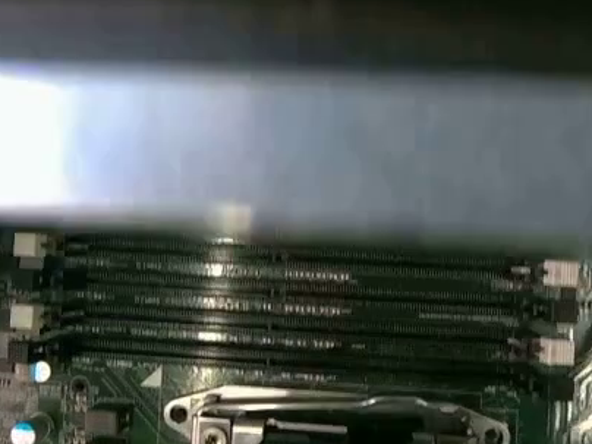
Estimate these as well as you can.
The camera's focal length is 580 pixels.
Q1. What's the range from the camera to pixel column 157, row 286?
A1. 17.9 cm

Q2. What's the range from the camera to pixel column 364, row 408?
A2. 16.8 cm

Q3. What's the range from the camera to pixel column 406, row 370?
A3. 16.8 cm

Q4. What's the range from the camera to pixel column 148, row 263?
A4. 18.0 cm

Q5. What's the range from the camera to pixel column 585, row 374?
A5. 16.2 cm

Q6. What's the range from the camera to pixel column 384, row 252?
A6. 17.0 cm

